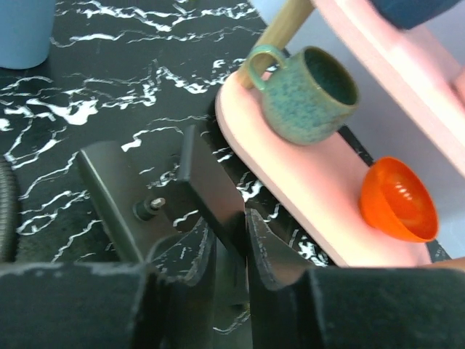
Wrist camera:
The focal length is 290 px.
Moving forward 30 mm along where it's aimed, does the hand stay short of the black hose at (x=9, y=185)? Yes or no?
yes

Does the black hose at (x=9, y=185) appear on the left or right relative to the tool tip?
left

